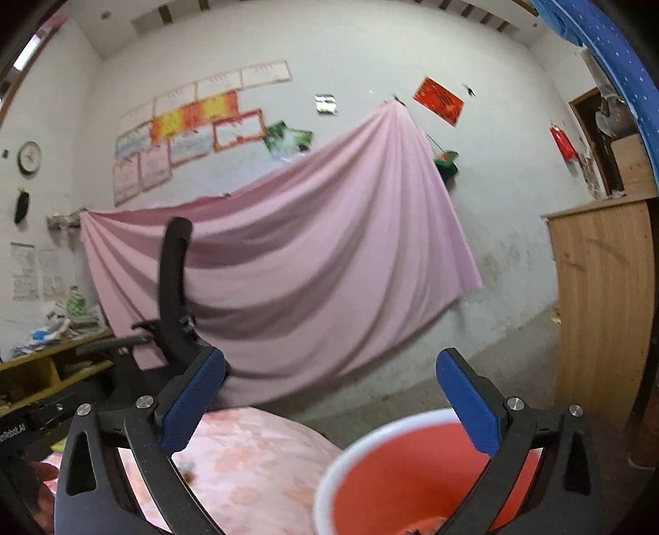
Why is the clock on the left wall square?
It isn't square; it's round.
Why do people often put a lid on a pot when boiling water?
A lid traps heat and steam, so the water boils faster.
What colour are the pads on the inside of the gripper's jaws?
The pads are blue.
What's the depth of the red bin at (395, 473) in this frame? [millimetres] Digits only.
263
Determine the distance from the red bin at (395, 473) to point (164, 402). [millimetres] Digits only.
341
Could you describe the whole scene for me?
This is a room with pale walls, where a large cloth is draped across the back wall below rows of colourful paper sheets. A round tub sits in the foreground between the gripper's jaws, next to a flowery fabric surface. There is a cluttered wooden shelf on the left and a wooden cabinet on the right.
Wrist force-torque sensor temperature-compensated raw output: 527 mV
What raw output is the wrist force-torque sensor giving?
The wrist force-torque sensor's raw output is 527 mV.
